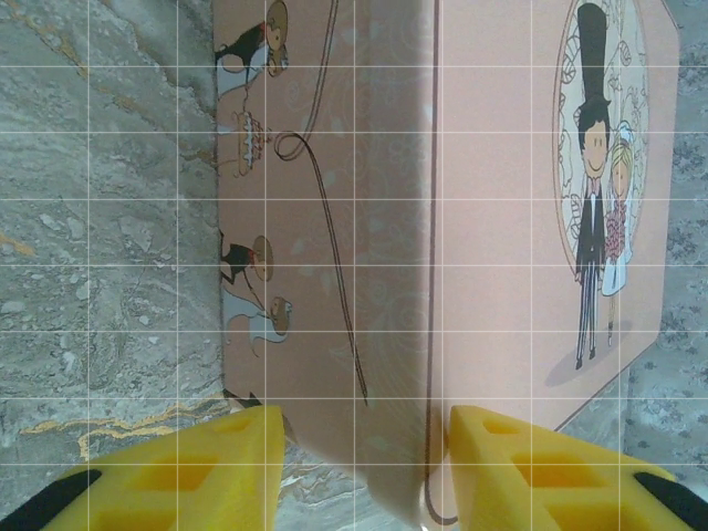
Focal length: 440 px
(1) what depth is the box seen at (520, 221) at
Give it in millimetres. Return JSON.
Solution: {"result_mm": 117}
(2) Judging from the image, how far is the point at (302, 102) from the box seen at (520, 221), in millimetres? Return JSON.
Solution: {"result_mm": 66}
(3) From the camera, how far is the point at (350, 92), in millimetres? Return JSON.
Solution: {"result_mm": 101}
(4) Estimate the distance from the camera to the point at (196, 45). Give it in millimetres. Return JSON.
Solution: {"result_mm": 134}
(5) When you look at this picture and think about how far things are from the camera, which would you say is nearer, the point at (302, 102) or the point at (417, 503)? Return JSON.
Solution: {"result": "point at (417, 503)"}
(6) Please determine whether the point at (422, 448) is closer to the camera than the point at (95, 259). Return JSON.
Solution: {"result": true}
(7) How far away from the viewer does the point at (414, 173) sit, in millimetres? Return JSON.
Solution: {"result_mm": 88}
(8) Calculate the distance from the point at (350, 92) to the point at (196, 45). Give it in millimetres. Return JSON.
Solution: {"result_mm": 65}
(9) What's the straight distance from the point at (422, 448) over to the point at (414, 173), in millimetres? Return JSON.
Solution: {"result_mm": 57}
